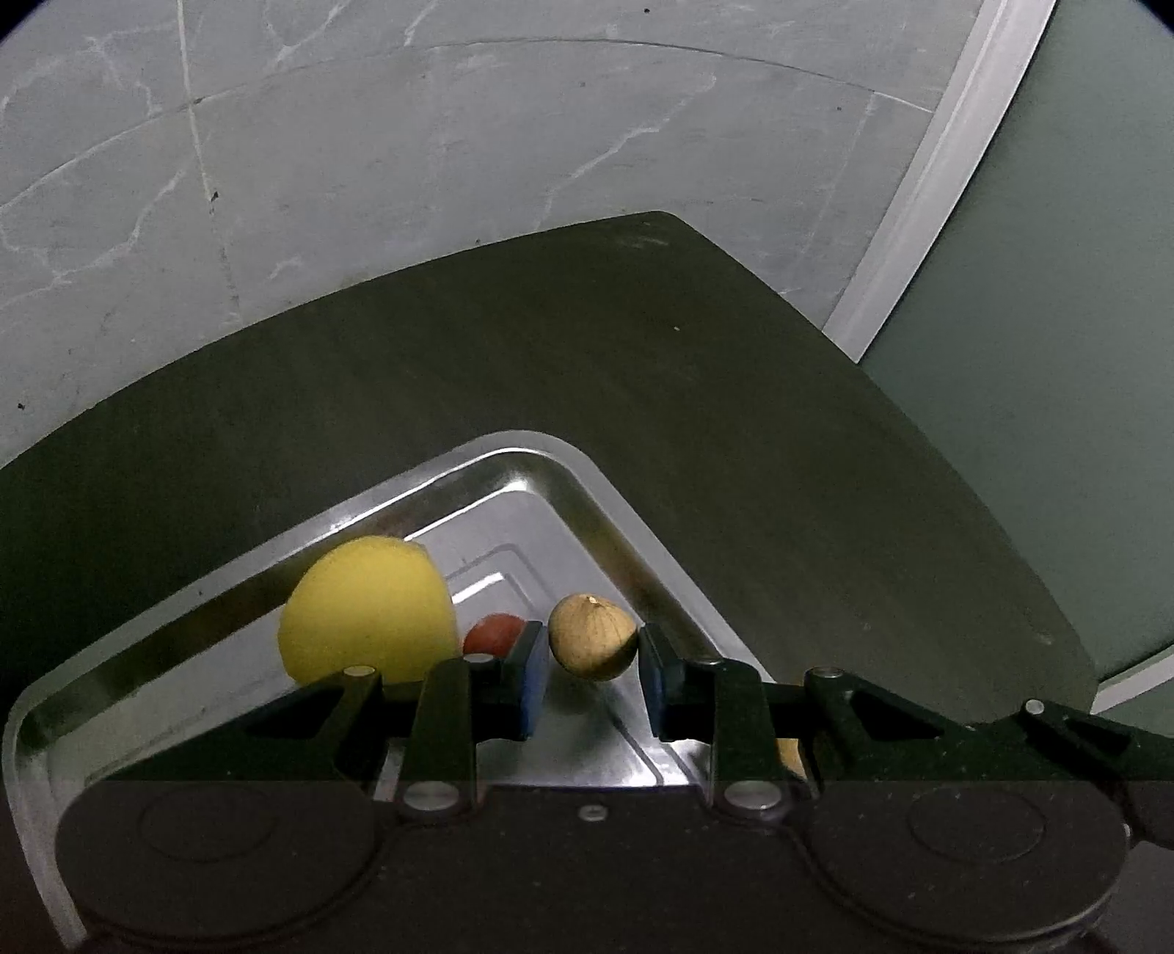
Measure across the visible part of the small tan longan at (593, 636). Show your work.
True size ≈ 2.4 cm
Edges: (593, 594), (593, 681)
Size in the image = 681 - 594 = 87 px
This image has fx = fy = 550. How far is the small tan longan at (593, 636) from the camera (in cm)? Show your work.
Distance from the camera = focal length × true size / size in the image = 550 × 2.4 / 87 = 15.2 cm
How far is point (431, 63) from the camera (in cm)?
22.6
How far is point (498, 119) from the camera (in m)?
0.285
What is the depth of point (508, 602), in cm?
21.5
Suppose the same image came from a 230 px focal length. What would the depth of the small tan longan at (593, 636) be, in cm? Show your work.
Distance from the camera = focal length × true size / size in the image = 230 × 2.4 / 87 = 6.3 cm
